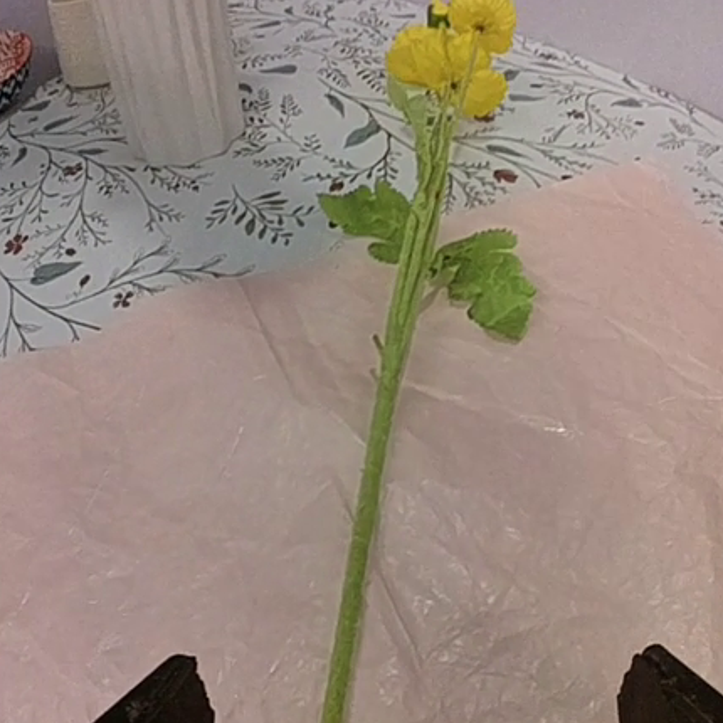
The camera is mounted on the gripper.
Reading across the image the way English is read, which one comes earlier, the yellow flower at (493, 27) or the white vase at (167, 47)? the white vase
If this photo were cut into a left photo and a right photo, which one, left or right, would the white vase mostly be missing from? right
Cutting the print down the middle and keeping only the left piece, would you still have most of the pink wrapping paper at (126, 498)? yes
Scanning this image right to left, as in Arabic, would you reach the pink wrapping paper at (126, 498) before or after the centre? after
